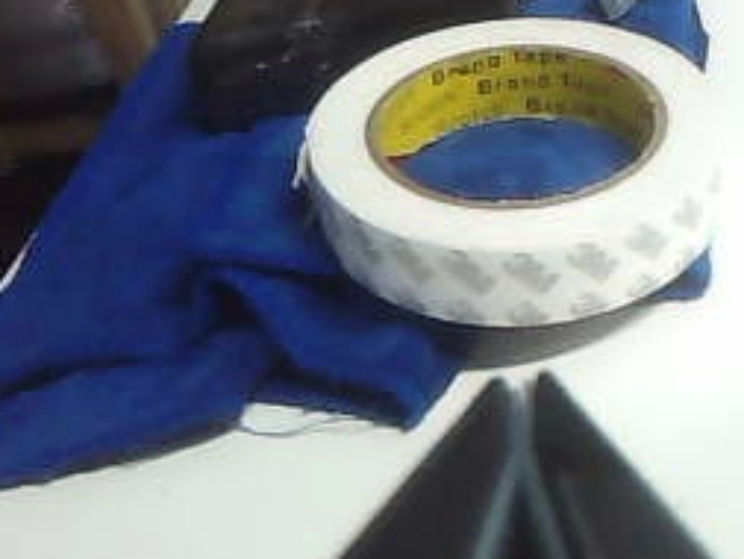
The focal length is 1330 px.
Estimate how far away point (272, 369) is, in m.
0.36
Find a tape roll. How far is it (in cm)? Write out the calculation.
Location: (580, 254)
Endpoints: (307, 173), (719, 173)
Span in the image = 719 - 307 = 412 px
Actual span ≈ 10.8 cm
Depth = focal length · actual span / span in the image = 1330 · 10.8 / 412 = 34.9 cm
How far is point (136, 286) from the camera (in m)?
0.39
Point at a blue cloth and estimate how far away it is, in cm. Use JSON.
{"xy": [180, 292], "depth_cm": 38.3}
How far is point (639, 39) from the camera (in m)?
0.39
